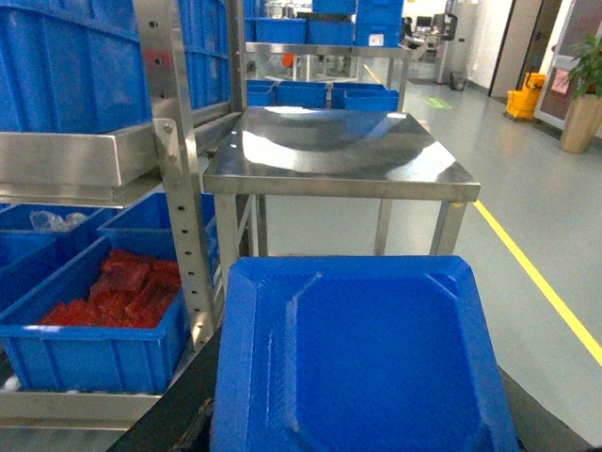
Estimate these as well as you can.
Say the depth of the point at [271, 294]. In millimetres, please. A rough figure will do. 65 mm.
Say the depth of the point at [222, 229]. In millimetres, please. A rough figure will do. 811 mm.
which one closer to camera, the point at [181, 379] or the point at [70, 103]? The point at [181, 379].
